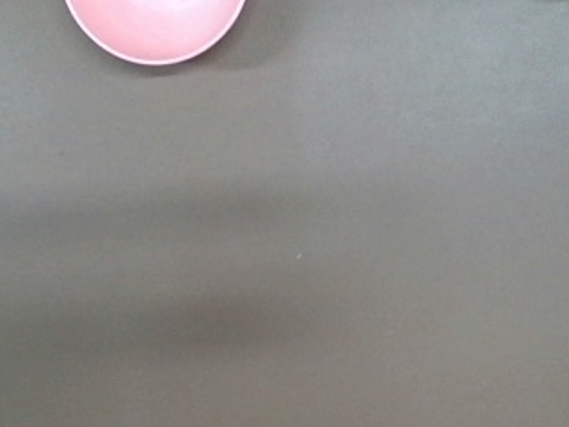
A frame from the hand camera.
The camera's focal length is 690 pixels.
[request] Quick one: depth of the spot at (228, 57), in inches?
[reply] 20.4
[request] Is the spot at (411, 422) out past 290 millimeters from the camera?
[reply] yes
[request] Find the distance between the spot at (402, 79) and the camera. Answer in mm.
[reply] 507
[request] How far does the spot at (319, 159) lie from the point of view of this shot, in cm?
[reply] 52.3
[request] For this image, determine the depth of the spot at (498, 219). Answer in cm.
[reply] 51.4
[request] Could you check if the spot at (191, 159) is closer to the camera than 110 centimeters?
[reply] yes
